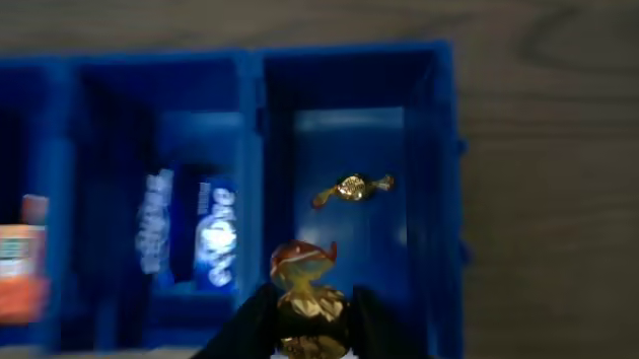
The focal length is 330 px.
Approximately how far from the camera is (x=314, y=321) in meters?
0.085

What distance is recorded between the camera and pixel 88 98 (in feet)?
0.799

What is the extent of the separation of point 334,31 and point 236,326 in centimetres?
27.8

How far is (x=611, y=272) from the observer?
25.1cm

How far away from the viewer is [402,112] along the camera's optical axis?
278mm

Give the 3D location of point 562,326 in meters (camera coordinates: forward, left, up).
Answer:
(0.250, -0.187, -0.113)

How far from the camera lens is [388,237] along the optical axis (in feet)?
0.880

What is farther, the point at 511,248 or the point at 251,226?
the point at 511,248

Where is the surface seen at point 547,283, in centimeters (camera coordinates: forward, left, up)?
(25.5, -17.8, -8.1)

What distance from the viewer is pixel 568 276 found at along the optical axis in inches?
9.99

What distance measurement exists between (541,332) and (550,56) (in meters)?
0.222

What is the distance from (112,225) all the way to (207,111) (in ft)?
0.397

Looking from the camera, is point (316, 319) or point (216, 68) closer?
point (316, 319)

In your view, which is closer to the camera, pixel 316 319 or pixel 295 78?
pixel 316 319

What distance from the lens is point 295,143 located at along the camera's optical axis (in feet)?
0.930

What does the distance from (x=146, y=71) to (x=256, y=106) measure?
0.086 m

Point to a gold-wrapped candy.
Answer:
(302, 272)

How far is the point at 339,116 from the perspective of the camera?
283 mm
